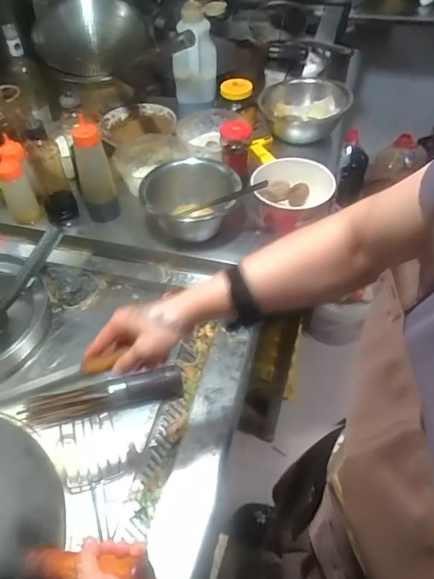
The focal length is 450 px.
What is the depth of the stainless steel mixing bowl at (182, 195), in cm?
90.7
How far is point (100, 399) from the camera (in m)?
0.754
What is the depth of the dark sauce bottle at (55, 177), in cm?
91.8
